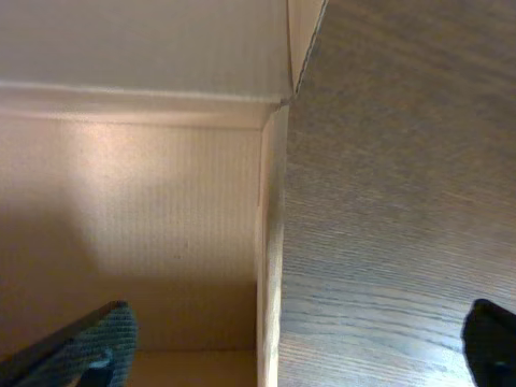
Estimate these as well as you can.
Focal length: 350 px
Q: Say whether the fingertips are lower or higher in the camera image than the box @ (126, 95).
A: lower
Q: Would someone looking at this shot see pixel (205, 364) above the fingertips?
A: no
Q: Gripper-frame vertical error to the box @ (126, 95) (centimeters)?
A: 5.3 cm up
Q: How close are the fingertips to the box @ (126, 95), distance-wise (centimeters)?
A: 8.3 cm
